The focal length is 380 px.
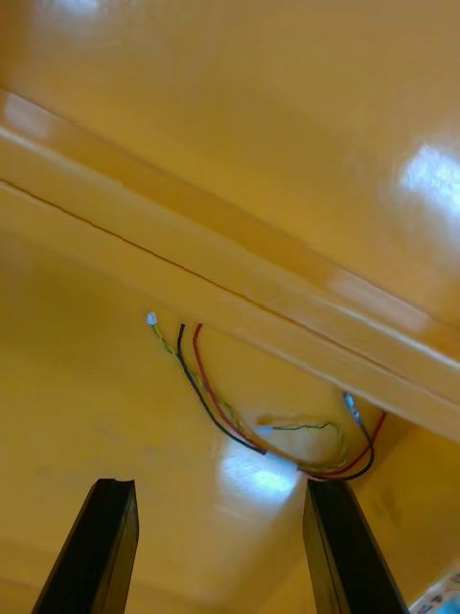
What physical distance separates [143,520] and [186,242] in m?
0.21

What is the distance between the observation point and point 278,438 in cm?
22.8

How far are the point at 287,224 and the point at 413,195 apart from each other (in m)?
0.06

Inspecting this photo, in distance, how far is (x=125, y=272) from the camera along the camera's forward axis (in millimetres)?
123

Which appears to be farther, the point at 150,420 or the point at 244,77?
the point at 150,420

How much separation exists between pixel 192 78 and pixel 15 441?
8.64 inches

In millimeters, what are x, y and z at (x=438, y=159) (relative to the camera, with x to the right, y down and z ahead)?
(100, -68, 174)

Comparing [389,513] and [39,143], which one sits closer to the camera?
[39,143]

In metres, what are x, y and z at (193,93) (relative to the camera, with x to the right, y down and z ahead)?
(-0.012, -0.092, 0.162)

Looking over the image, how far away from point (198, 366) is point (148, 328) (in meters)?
0.03

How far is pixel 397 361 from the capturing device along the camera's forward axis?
0.14 meters

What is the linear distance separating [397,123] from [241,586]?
31.5cm

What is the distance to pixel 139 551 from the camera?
10.23 inches

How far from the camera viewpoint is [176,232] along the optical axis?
0.12 meters

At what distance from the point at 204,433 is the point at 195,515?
0.07 metres

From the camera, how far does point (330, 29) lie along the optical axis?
0.15m

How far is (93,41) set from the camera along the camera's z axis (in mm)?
155

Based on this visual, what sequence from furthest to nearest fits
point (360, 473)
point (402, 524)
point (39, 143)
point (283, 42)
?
point (360, 473) → point (402, 524) → point (283, 42) → point (39, 143)

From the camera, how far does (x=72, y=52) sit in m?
0.16

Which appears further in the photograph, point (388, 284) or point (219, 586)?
point (219, 586)

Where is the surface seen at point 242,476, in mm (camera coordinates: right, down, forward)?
(13, 107, 238)

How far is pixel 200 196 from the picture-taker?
6.94 inches

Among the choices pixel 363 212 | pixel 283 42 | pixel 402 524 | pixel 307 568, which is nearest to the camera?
pixel 283 42
